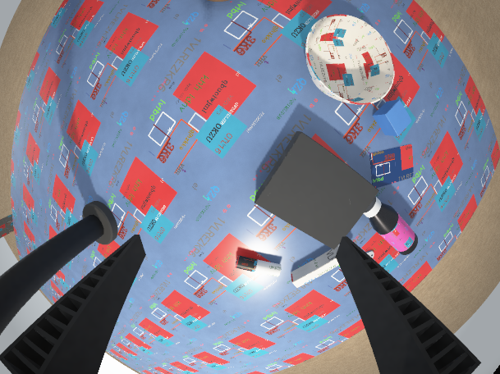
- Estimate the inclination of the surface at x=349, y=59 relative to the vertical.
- approximately 90 degrees
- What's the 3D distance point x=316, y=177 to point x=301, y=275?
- approximately 16.1 centimetres
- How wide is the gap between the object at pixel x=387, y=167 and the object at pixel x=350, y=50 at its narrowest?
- approximately 7.8 centimetres
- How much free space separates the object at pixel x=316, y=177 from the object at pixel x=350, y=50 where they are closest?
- approximately 5.5 centimetres
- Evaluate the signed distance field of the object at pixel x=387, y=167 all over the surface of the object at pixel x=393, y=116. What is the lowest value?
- approximately 2.2 centimetres
